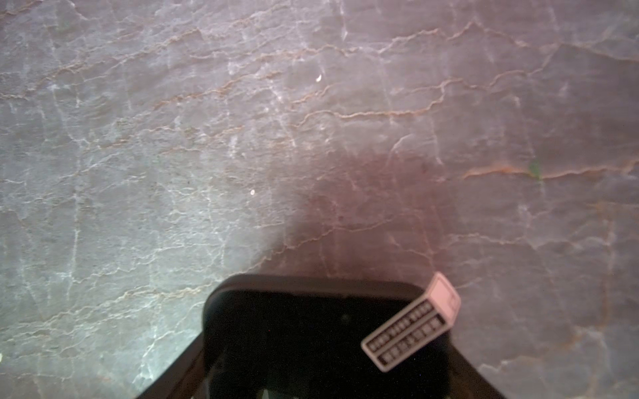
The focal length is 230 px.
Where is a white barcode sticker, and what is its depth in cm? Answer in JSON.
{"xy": [427, 318], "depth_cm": 6.0}
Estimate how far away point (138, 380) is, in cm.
10.4
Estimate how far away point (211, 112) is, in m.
0.115
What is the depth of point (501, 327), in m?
0.094
